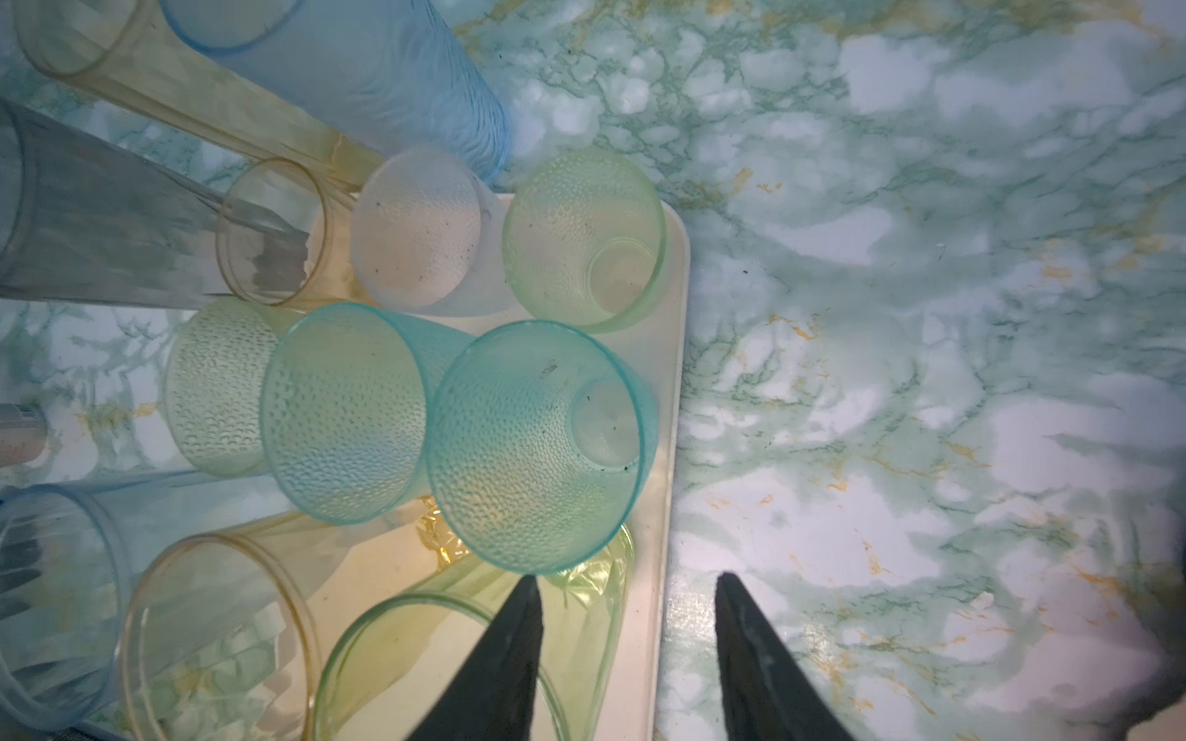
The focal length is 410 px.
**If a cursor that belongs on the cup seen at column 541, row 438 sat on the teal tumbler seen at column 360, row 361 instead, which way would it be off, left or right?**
Left

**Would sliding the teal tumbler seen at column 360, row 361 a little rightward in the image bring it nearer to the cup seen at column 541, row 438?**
Yes

